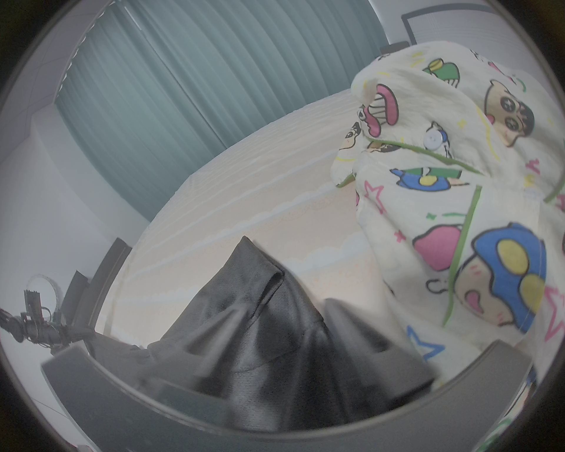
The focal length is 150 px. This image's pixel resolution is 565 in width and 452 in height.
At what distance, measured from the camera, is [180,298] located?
0.482ft

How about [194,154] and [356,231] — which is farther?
[194,154]

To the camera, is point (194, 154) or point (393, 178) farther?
point (194, 154)

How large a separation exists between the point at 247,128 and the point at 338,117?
1110 mm

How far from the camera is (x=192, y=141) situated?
46.35 inches

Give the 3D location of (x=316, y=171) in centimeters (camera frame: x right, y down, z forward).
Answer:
(4.3, -6.9, 18.4)

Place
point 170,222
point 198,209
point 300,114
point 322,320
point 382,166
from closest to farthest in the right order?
point 322,320 → point 382,166 → point 198,209 → point 170,222 → point 300,114

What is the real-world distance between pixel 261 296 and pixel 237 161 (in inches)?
18.10

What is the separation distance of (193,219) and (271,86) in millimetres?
1240

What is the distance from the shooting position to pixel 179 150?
4.021ft

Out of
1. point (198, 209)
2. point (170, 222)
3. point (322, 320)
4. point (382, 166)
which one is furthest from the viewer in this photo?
point (170, 222)

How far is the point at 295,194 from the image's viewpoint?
0.171 meters

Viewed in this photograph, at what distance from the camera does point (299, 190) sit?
0.174 m

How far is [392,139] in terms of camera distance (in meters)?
0.102

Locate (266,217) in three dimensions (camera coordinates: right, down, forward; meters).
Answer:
(-0.017, -0.011, 0.169)

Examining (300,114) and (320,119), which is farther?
(300,114)

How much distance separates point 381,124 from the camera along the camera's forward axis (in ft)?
0.333

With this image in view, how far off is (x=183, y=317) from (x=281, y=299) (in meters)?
0.076

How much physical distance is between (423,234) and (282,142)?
382 millimetres

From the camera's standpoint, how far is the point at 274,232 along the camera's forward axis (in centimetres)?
14.7

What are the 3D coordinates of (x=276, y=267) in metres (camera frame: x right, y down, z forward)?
(-0.004, 0.028, 0.104)

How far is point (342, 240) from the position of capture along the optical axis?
105mm

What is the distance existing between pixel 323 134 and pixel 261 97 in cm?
112.6
